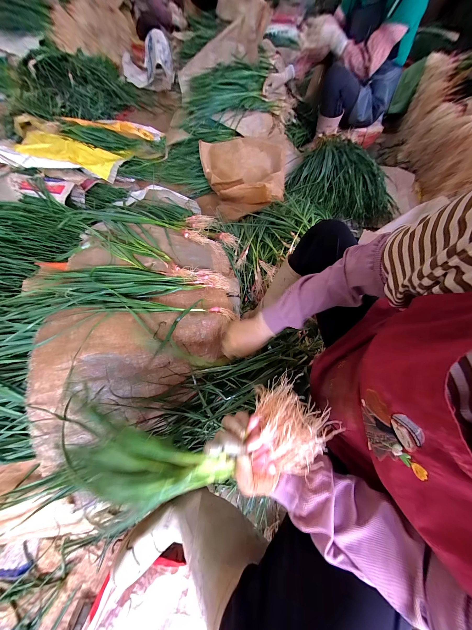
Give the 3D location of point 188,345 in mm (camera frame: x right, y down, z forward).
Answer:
(-130, 84, 556)

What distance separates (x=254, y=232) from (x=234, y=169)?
0.658m

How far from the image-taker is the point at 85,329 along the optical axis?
530mm

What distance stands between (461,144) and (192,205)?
1504 millimetres

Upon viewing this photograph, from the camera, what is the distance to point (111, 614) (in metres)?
0.438

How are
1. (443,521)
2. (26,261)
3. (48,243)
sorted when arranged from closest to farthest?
(443,521) → (26,261) → (48,243)

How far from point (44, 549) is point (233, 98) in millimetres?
2316

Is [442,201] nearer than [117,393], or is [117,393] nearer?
[117,393]

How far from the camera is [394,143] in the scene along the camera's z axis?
6.135 ft

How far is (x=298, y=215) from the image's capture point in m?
0.797

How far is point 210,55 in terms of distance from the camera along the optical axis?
1347mm

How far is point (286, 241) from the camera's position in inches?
30.36

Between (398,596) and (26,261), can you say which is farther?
(26,261)

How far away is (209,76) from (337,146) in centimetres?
103.9

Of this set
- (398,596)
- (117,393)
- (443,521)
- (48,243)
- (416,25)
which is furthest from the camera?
(416,25)

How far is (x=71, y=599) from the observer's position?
48.4cm

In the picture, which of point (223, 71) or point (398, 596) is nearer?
point (398, 596)

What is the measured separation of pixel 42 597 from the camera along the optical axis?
48.5 cm

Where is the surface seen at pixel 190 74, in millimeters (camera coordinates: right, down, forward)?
(-317, -1659, 1390)

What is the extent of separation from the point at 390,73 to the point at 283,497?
2415mm

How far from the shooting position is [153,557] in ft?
1.458

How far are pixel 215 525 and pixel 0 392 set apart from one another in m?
0.554

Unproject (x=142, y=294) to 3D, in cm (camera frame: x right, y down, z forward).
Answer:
(-27.7, -6.1, 59.4)
